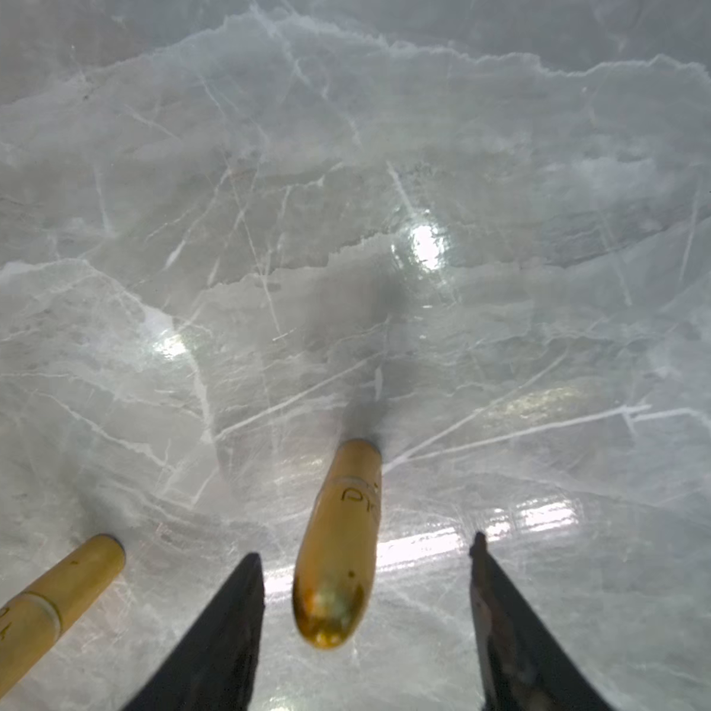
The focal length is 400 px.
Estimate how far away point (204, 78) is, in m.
0.138
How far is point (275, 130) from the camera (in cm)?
13.8
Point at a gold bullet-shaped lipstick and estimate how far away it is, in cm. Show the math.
Position in the image: (335, 569)
Edge pixels: (304, 534), (376, 552)
Size in the image = √((376 - 304)² + (552 - 534)²) = 74 px
Actual size ≈ 1.7 cm
Depth = focal length · actual size / size in the image = 400 · 1.7 / 74 = 9.2 cm
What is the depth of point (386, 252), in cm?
14.0
